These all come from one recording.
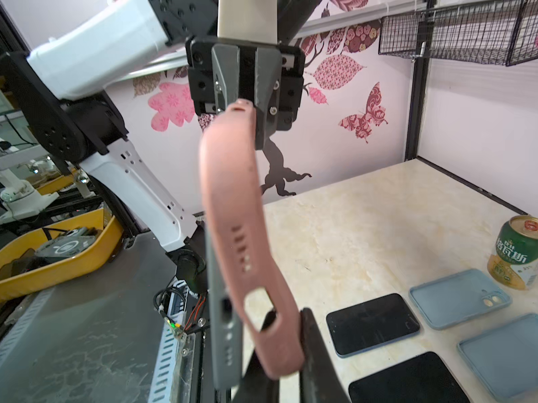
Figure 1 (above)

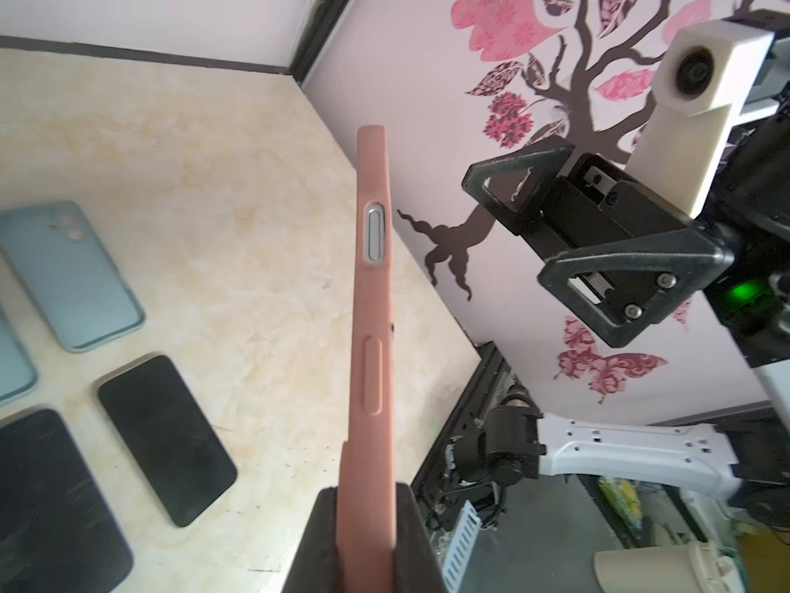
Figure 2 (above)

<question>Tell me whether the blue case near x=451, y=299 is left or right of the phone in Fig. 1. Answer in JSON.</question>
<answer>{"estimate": "right"}</answer>
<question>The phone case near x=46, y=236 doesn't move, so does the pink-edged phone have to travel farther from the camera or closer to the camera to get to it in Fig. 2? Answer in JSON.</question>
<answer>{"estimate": "farther"}</answer>
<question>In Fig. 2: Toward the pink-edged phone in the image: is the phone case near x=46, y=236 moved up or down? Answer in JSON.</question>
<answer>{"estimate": "down"}</answer>
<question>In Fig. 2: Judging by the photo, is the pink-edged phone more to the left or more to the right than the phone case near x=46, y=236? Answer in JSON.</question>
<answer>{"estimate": "right"}</answer>
